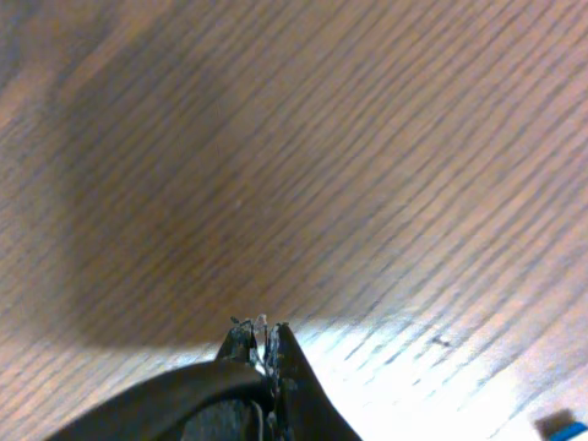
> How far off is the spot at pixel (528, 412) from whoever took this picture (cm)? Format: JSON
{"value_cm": 13.2}
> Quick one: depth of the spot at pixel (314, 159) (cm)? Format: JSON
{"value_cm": 11.9}
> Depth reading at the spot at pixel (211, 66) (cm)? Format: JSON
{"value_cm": 11.4}
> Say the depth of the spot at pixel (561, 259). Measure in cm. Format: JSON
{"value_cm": 13.0}
